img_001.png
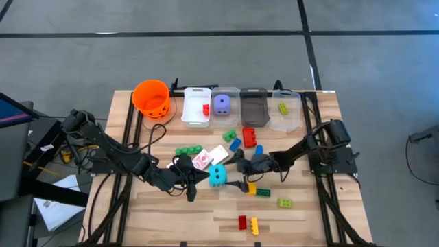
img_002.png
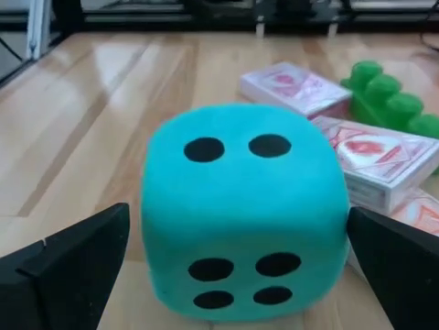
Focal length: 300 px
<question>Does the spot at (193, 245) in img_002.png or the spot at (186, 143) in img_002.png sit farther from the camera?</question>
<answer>The spot at (186, 143) in img_002.png</answer>
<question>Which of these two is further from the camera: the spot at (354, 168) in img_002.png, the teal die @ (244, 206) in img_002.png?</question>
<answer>The spot at (354, 168) in img_002.png</answer>
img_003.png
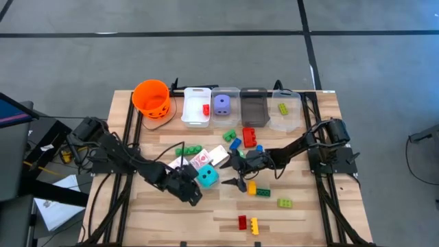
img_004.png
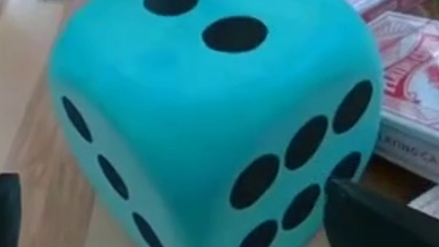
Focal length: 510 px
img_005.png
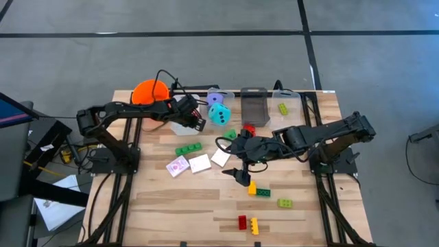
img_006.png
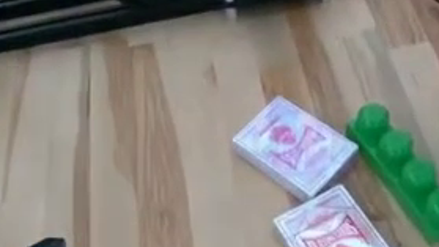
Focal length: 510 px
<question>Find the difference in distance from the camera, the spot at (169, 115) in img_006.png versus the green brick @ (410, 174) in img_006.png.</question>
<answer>10.9 centimetres</answer>
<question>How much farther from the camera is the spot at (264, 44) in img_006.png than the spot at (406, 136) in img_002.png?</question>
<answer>35.8 centimetres</answer>
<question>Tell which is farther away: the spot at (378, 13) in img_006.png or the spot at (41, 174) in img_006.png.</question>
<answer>The spot at (378, 13) in img_006.png</answer>
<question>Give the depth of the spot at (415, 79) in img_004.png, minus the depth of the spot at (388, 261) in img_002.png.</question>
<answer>11.2 centimetres</answer>
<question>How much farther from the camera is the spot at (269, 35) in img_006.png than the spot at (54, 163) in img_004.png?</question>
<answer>34.8 centimetres</answer>
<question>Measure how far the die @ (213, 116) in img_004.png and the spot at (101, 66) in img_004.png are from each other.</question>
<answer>3.5 centimetres</answer>
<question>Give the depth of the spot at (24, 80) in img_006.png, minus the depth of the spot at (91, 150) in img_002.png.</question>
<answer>31.3 centimetres</answer>
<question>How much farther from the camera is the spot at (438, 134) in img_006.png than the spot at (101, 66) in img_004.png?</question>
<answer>33.0 centimetres</answer>
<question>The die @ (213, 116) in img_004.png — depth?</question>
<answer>12.4 centimetres</answer>
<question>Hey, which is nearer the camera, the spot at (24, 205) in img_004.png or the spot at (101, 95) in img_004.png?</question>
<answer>The spot at (101, 95) in img_004.png</answer>
